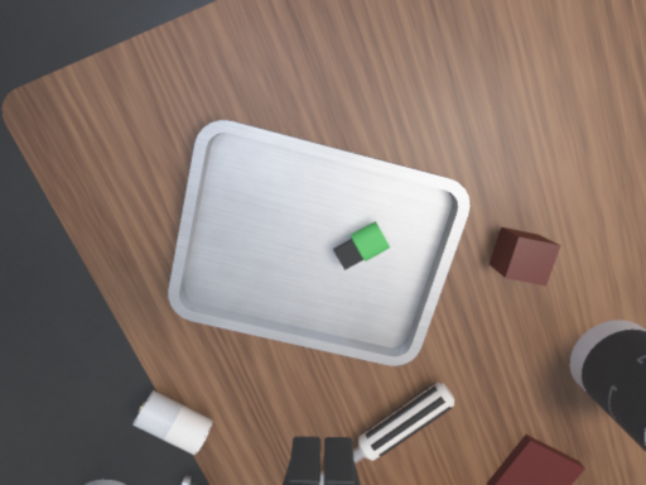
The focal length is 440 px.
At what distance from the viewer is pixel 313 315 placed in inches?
12.45

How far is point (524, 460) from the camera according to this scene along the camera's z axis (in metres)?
0.347

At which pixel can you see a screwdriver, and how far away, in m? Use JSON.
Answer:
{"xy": [403, 422], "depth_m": 0.324}

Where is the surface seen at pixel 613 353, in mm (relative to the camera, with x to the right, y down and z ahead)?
(196, 74, 298)

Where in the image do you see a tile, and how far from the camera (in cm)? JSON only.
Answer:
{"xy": [536, 466], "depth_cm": 34.9}

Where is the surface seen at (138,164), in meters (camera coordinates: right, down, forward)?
(-0.121, -0.051, 0.289)

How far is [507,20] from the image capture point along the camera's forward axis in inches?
10.63

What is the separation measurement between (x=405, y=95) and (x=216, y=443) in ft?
0.963

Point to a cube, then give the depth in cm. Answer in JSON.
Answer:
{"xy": [524, 257], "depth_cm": 28.1}

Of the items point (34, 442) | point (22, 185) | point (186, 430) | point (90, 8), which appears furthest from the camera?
point (34, 442)

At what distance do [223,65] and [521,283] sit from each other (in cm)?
25.0

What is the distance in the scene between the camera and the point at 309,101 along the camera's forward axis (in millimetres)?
280

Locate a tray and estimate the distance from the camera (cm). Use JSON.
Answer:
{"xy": [289, 236], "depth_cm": 30.0}

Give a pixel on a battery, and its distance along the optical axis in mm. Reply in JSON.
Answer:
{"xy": [173, 422], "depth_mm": 315}

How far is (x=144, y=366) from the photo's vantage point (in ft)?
1.077

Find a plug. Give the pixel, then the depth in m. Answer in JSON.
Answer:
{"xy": [361, 245], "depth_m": 0.289}

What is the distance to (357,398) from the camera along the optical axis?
1.112ft

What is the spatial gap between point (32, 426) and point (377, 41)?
37.6 cm

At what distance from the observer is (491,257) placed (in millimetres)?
310

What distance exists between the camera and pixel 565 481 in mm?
354

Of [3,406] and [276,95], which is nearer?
[276,95]

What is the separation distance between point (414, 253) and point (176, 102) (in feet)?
0.606

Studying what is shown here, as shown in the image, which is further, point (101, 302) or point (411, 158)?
point (101, 302)
